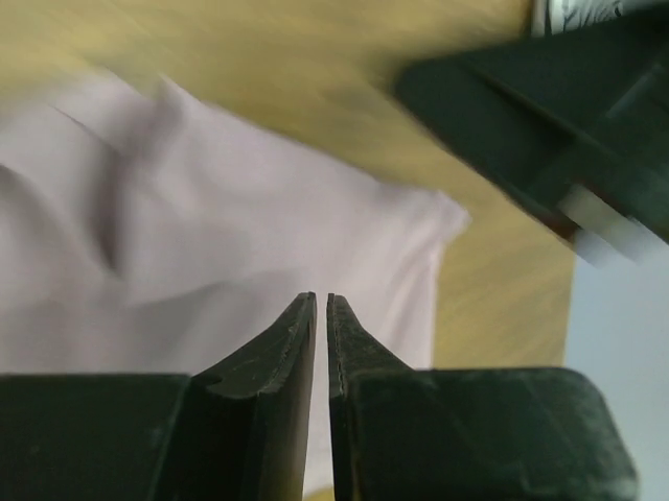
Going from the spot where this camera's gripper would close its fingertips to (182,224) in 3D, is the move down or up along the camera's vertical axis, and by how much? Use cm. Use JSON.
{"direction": "up", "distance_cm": 3.0}

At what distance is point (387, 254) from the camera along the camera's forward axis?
270mm

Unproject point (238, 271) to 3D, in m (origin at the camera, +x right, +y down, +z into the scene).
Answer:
(-0.047, 0.007, 0.196)

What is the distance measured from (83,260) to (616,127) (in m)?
0.184

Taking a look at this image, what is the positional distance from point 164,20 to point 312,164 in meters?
0.091

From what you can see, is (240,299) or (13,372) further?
(240,299)

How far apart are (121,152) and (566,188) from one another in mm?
156

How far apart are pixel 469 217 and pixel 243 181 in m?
0.210

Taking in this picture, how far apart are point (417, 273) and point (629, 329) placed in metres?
0.423

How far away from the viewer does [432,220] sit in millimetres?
299

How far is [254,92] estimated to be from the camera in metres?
0.188

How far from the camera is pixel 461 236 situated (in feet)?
1.086

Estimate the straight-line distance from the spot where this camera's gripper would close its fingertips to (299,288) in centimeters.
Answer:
7.5

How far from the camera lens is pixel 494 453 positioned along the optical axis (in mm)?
30

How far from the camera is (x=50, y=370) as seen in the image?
0.148 metres

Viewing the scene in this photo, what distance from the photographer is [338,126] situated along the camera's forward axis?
0.738ft

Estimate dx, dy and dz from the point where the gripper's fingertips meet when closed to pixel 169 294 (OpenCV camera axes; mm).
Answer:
(-66, 0, 25)

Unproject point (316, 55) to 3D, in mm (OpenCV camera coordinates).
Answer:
(-11, -103, 208)

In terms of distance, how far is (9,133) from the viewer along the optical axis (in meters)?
0.131

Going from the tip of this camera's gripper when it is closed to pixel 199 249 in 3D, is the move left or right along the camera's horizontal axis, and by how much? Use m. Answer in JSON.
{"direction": "left", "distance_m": 0.055}

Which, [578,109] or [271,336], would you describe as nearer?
[271,336]

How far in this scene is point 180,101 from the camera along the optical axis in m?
0.166

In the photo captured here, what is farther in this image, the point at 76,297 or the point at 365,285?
the point at 365,285

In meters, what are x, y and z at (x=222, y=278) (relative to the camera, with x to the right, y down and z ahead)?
(-0.054, 0.010, 0.191)

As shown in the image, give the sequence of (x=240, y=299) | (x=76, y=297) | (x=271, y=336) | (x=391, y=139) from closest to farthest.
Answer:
(x=271, y=336)
(x=76, y=297)
(x=240, y=299)
(x=391, y=139)

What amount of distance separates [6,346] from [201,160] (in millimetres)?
98

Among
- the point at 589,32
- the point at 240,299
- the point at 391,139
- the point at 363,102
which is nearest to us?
the point at 589,32
